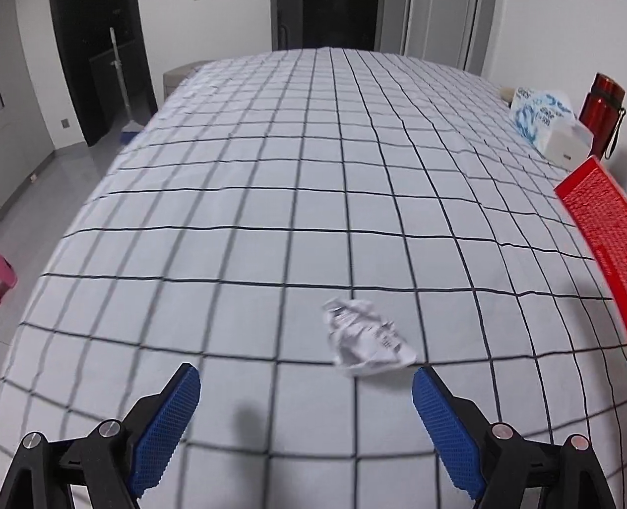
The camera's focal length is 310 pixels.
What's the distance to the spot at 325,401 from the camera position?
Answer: 12.8cm
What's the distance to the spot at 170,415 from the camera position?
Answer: 7.8cm
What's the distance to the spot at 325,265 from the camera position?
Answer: 18.4cm
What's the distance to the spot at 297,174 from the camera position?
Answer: 25.3cm
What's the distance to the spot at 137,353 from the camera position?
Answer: 13.9cm
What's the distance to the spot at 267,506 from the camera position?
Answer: 9.4cm
